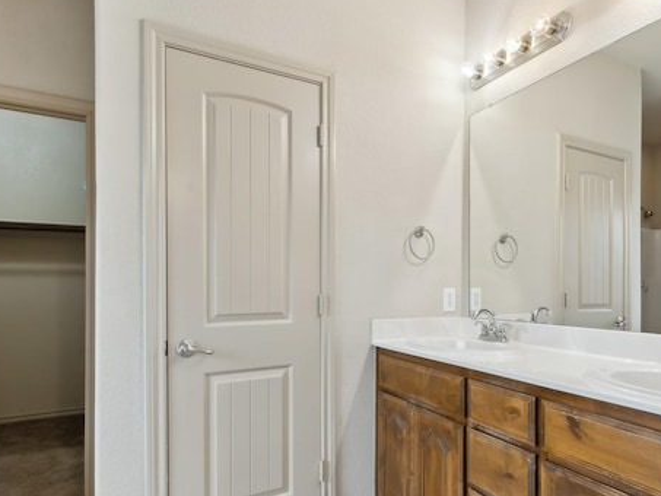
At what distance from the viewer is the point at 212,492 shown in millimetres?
1660

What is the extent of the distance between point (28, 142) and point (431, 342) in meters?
3.47

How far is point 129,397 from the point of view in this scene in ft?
5.20

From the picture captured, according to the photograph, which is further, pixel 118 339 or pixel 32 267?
pixel 32 267

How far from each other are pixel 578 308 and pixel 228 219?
1481mm

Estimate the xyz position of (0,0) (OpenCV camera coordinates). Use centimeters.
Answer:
(-146, -110, 215)

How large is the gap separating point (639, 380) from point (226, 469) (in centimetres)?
151

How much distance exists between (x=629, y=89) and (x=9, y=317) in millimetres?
4408

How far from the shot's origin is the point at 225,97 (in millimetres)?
1780

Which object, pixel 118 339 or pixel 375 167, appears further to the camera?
pixel 375 167

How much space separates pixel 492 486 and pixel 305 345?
92 cm

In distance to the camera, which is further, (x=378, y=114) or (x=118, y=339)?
(x=378, y=114)

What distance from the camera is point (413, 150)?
2.12 meters

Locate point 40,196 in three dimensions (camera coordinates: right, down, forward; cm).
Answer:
(-225, -39, 363)

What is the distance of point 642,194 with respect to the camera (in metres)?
1.41

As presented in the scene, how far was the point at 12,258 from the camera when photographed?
370 centimetres

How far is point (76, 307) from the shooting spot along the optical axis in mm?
3839

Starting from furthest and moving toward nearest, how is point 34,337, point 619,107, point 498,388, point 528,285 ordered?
point 34,337 > point 528,285 > point 619,107 > point 498,388

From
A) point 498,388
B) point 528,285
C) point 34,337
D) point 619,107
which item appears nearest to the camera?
point 498,388

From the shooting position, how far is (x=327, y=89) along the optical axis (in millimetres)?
1949

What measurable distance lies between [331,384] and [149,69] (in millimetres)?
1429

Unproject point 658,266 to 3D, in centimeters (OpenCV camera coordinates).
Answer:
(116, 6, 136)

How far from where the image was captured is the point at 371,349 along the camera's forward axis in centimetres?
198
